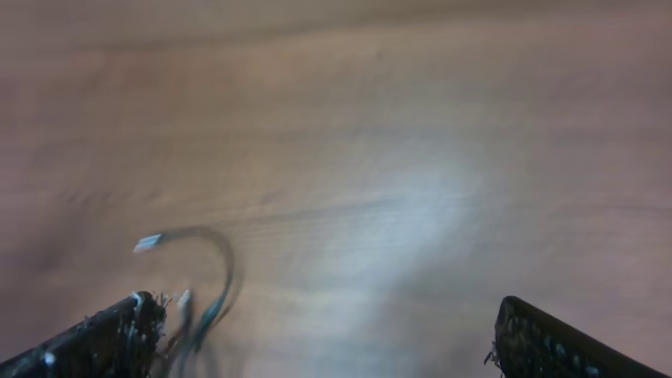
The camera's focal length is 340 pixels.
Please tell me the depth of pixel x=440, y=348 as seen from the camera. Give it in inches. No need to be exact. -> Approximately 15 inches.
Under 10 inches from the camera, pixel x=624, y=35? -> No
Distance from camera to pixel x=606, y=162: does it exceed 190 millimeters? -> Yes
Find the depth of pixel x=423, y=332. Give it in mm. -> It's 390 millimeters away.
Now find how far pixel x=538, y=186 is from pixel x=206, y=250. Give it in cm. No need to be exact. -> I'd say 43 centimeters.
